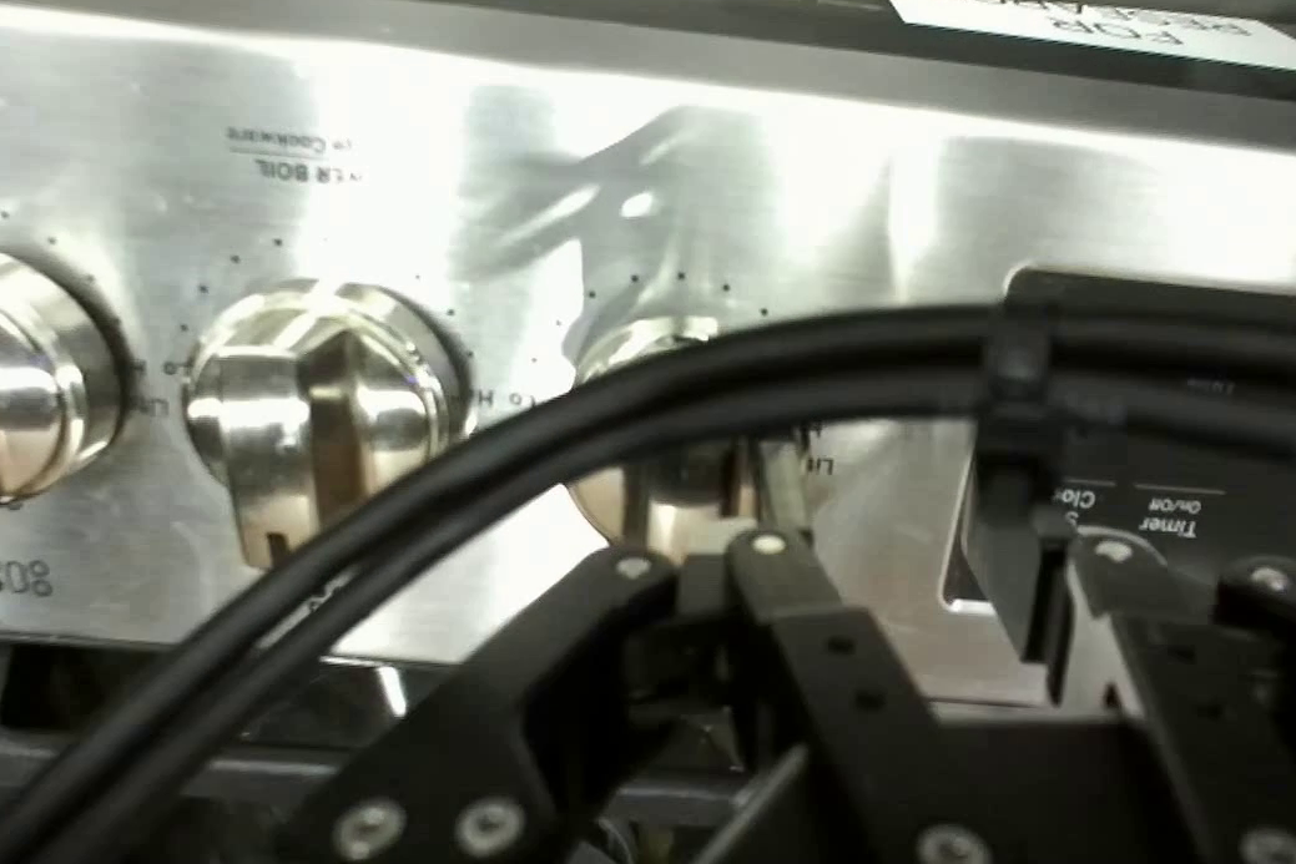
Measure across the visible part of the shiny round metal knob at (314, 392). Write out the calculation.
Actual span ~ 4.8 cm
Edges: (206, 464), (425, 320)
Span in the image = sqrt((425 - 206)**2 + (464 - 320)**2) = 262 px
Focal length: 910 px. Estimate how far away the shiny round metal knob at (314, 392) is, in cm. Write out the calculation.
Distance = focal length * actual span / span in the image = 910 * 4.8 / 262 = 16.7 cm
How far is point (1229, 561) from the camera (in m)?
0.214
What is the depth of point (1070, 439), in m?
0.200
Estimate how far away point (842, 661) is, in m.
0.096
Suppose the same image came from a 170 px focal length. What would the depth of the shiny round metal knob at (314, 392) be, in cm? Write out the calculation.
Distance = focal length * actual span / span in the image = 170 * 4.8 / 262 = 3.1 cm
